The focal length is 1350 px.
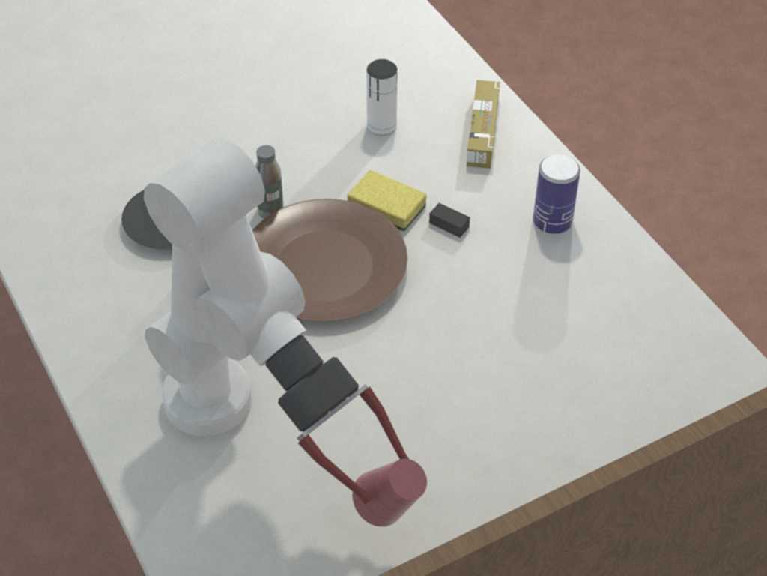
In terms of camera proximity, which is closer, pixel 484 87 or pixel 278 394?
pixel 278 394

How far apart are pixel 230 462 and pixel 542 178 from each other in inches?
26.33

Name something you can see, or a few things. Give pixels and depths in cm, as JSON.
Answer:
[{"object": "sponge", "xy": [389, 199], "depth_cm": 222.1}, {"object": "cup", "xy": [390, 491], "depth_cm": 167.2}]

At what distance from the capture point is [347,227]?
7.243ft

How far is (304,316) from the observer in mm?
2062

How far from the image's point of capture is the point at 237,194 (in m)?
1.58

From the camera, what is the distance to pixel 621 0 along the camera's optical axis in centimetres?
392.7

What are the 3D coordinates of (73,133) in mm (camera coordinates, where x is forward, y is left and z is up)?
(2371, 546, 271)

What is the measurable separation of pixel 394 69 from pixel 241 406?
68.1 cm

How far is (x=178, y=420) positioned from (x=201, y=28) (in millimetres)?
946

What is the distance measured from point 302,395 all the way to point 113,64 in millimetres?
1060

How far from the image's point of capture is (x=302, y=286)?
2125mm

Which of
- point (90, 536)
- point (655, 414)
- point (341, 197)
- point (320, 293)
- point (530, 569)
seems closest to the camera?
point (530, 569)

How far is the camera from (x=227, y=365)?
6.244 feet

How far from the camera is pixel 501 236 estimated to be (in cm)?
220.5

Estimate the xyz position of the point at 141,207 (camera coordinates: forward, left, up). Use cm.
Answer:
(223.4, 40.1, 13.4)

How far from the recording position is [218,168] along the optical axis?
1.58 metres

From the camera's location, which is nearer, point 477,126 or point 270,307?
point 270,307
